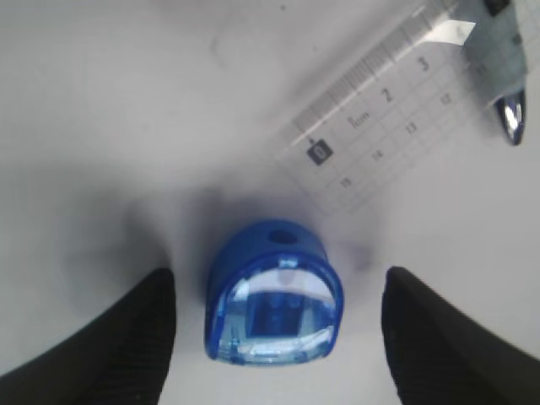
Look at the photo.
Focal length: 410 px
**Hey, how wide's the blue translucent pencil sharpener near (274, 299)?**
I'd put it at 3.6 cm.

